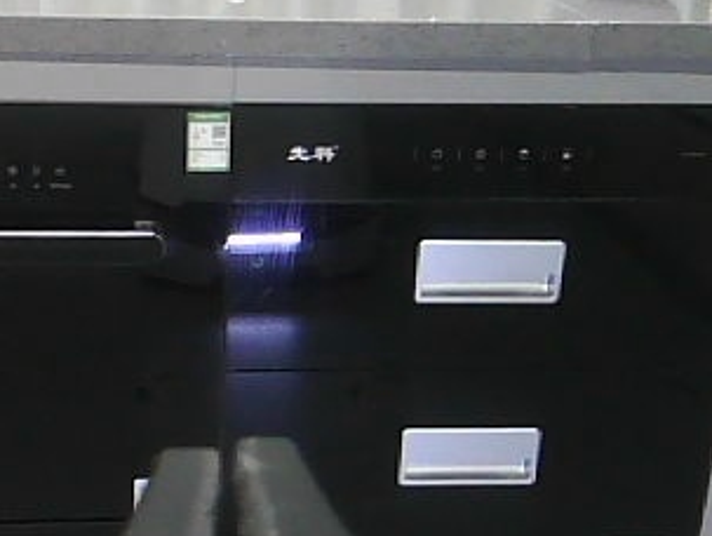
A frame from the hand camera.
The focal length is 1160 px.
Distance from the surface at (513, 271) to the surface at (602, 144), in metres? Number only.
0.17

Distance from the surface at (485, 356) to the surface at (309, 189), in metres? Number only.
0.29

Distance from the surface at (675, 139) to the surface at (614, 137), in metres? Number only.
0.07

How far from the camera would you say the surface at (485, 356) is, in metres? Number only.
1.36

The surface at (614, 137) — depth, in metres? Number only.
1.28

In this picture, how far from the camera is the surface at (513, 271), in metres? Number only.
1.32

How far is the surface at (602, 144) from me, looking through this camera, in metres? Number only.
1.28

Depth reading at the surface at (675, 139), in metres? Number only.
1.29

